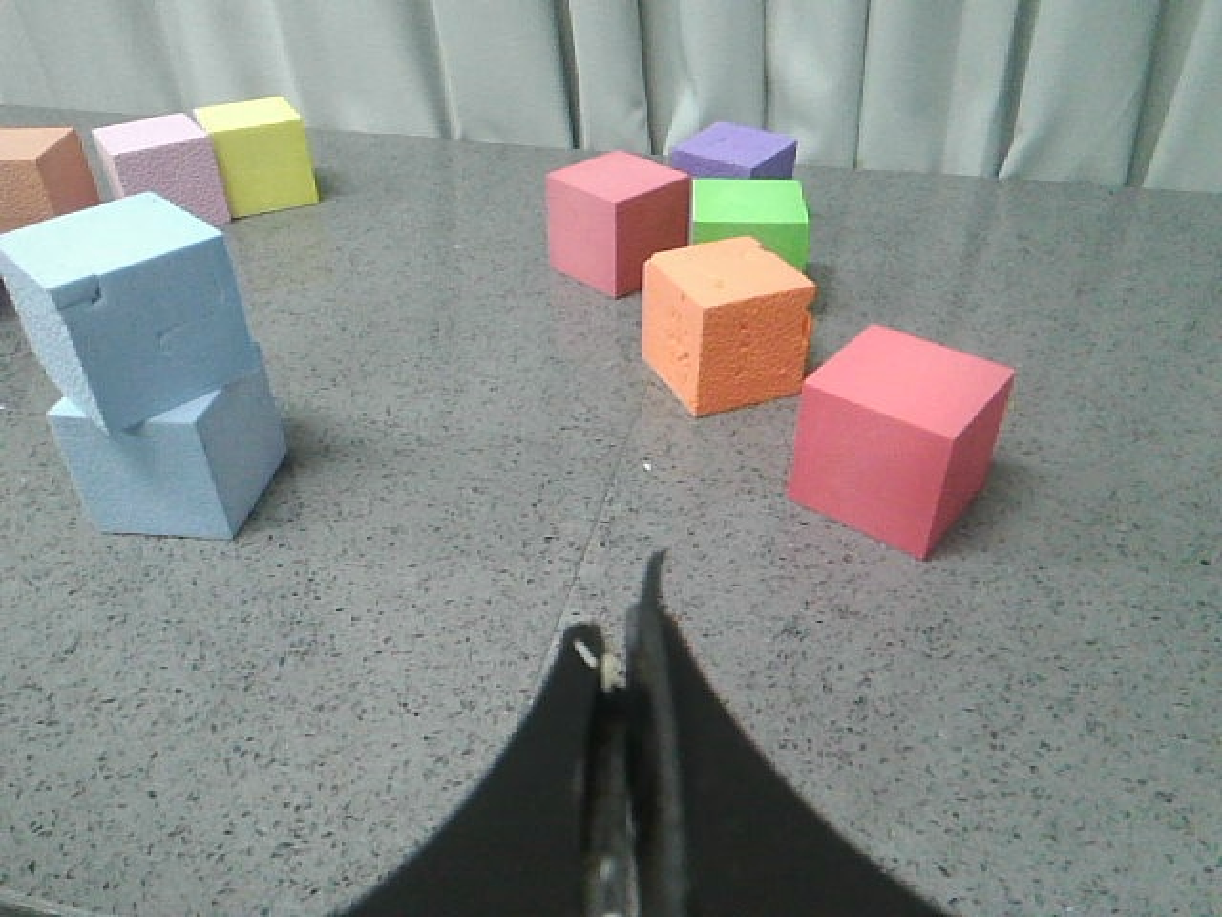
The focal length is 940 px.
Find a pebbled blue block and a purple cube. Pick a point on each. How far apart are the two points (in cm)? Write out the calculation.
Pebbled blue block: pixel (125, 295), depth: about 32.9 cm
Purple cube: pixel (728, 151), depth: about 58.2 cm
Offset across the image: about 27.4 cm
Depth offset = 58.2 - 32.9 = 25.3 cm
Total distance = sqrt(offset across the image^2 + depth offset^2) = sqrt(27.4^2 + 25.3^2) = 37.3 cm
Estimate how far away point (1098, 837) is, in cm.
27.8
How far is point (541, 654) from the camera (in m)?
0.336
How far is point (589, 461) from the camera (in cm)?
42.7
